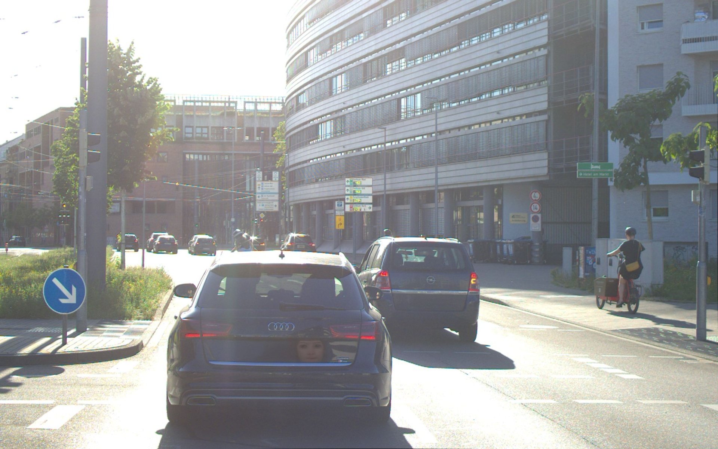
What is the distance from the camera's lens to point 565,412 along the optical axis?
12.3 metres

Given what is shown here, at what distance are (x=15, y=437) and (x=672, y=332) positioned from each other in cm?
1684

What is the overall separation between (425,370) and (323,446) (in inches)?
280

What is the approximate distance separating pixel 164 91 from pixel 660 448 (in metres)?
26.9

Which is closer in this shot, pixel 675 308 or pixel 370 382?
pixel 370 382

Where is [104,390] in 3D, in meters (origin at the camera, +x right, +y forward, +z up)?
(-2.65, 13.46, -1.78)

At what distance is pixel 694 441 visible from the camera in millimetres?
10336

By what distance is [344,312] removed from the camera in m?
9.58

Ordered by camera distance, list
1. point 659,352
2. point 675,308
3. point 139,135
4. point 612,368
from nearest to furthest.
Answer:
1. point 612,368
2. point 659,352
3. point 675,308
4. point 139,135

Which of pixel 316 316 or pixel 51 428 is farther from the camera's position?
pixel 51 428

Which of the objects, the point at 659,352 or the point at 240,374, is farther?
the point at 659,352

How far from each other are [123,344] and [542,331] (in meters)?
9.22

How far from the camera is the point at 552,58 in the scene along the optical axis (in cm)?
6518

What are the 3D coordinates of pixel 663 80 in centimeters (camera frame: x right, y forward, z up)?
(1413, 5903, 639)

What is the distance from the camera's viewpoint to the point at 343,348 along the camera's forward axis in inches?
371

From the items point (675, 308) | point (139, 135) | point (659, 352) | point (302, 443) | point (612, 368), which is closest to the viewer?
point (302, 443)

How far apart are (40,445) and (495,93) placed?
2500 inches

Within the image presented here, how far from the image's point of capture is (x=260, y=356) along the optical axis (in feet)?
30.7

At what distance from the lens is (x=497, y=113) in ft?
233

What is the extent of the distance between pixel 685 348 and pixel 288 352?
521 inches

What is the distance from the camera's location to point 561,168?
210 feet

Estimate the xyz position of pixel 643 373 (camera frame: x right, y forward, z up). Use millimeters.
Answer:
(3847, 17212, -2046)

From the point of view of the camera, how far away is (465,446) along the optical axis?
988cm
